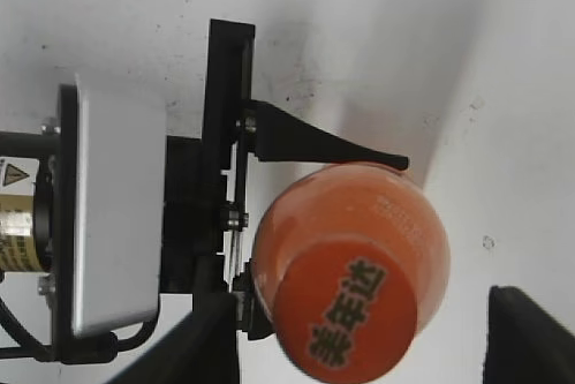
Report the distance the label at (17, 254) lies ahead of the fingertips along the gripper's heading. Measure in millimetres.
=> 85 millimetres
In the tool frame, what's the up-or-down component of the offset to the bottle at (350, 249) from the tool axis? Measure in millimetres.
=> up by 23 millimetres
How much space is there between your fingertips and the orange cap at (346, 298)? Measure in millimetres.
=> 18 millimetres
